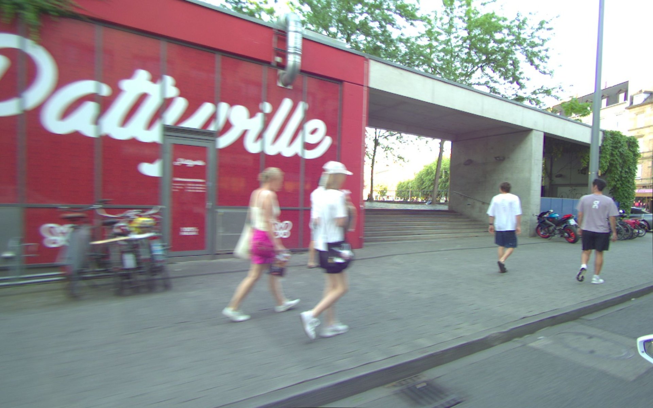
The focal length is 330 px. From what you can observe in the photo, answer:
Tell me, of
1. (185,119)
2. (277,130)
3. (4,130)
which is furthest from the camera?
(277,130)

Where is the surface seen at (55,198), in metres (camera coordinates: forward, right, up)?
(5.73, -4.68, 0.14)

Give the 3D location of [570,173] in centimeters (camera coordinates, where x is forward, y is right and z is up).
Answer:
(2018, 1453, 193)

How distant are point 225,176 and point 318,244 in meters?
4.57

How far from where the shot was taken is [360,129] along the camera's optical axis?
29.4ft

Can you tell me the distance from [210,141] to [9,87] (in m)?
3.14

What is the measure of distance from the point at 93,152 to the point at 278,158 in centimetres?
355

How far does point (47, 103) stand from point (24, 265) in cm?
262

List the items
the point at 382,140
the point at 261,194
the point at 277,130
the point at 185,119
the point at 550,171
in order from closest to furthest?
the point at 261,194 < the point at 185,119 < the point at 277,130 < the point at 550,171 < the point at 382,140

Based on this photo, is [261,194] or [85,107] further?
[85,107]

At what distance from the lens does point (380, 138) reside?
108 ft

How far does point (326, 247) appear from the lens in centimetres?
326

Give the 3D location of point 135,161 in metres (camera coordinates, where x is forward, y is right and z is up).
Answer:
(6.36, -3.68, 0.82)

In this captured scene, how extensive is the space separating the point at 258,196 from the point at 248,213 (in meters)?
0.23

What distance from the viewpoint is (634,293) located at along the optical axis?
19.5 ft

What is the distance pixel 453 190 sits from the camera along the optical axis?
54.3 feet

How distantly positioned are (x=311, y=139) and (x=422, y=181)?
4874 cm

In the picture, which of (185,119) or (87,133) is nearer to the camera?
(87,133)

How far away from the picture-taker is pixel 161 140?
6516 millimetres

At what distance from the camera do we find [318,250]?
10.5 feet

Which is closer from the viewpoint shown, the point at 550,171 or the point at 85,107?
the point at 85,107

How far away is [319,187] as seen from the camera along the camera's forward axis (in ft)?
11.0

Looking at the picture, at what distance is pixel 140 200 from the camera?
21.1ft
